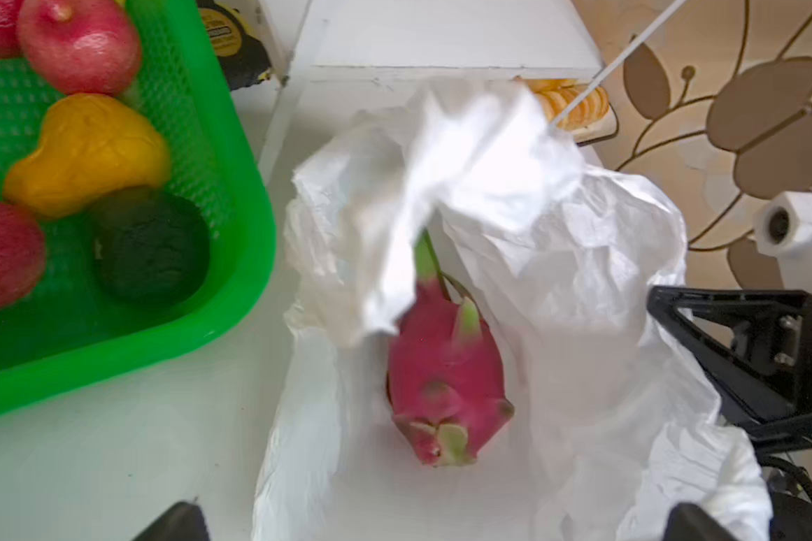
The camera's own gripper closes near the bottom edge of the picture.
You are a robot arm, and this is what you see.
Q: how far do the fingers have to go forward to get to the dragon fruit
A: about 18.5 cm
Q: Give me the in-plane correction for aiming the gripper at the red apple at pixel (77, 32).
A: left 20.4 cm / up 7.9 cm
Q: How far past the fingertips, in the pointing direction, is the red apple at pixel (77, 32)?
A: about 23.7 cm
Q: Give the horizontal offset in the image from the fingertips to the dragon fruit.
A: right 0.9 cm
